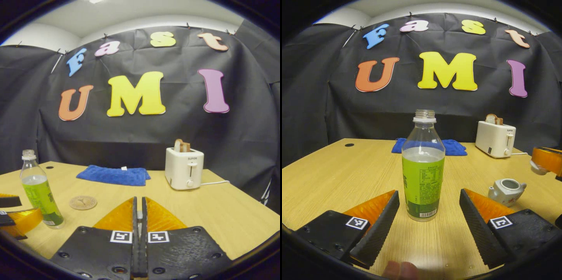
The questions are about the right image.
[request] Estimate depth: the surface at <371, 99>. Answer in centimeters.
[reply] 66 cm
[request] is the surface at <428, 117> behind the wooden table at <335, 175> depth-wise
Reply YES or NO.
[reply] NO
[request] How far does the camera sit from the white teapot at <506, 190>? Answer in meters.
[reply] 0.16 m
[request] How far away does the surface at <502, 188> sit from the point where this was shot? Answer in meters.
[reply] 0.17 m
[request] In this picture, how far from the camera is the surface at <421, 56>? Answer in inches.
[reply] 23 in
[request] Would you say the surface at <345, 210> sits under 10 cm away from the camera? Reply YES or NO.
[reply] NO
